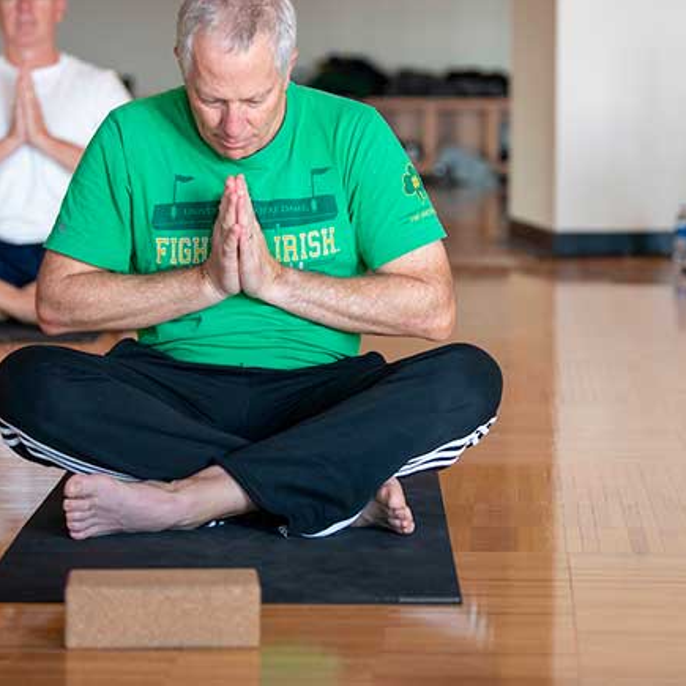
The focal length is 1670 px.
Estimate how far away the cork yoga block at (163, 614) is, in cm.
218.0
